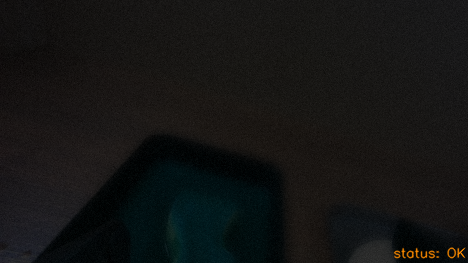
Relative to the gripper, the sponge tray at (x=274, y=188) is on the right.
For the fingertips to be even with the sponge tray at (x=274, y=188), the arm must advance 9 inches.
